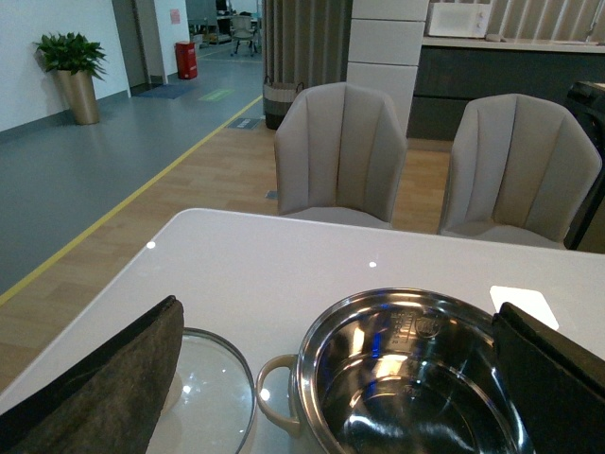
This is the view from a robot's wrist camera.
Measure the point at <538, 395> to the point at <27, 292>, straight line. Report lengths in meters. About 2.181 meters
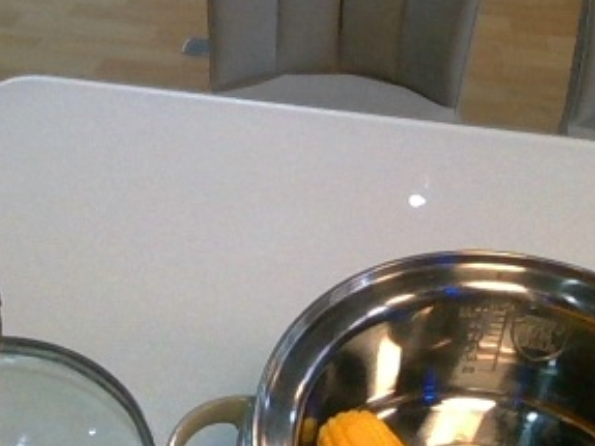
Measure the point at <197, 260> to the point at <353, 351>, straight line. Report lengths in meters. About 0.266 meters
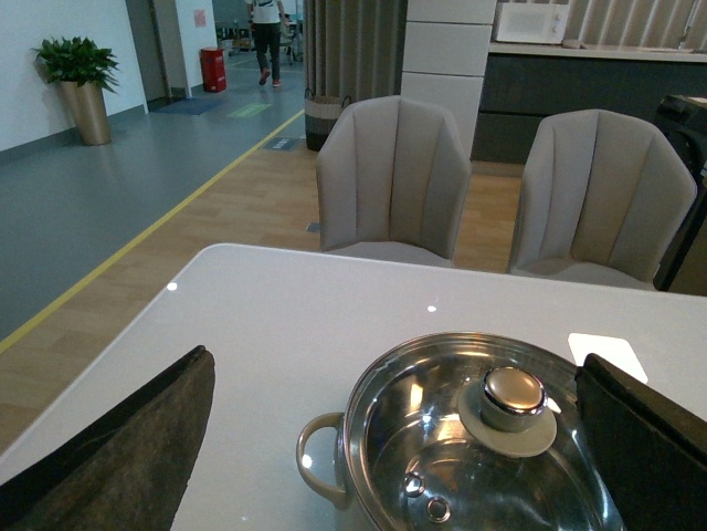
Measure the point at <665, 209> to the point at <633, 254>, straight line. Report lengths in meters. About 0.165 meters
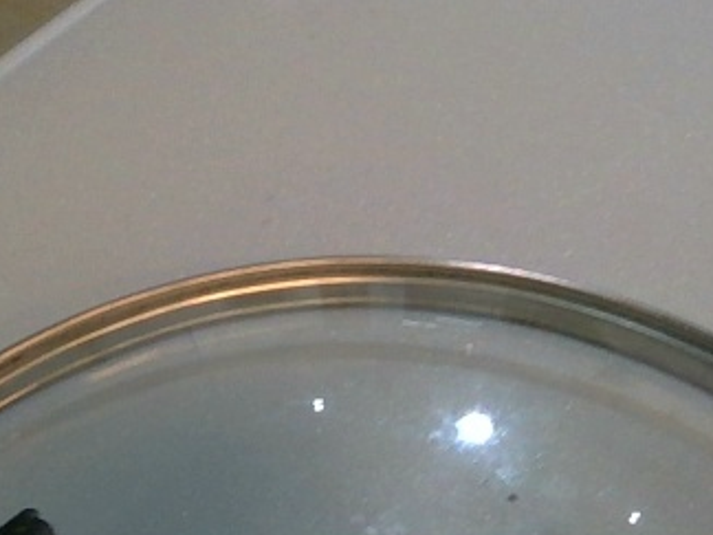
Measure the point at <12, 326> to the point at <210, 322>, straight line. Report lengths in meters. About 0.045 meters
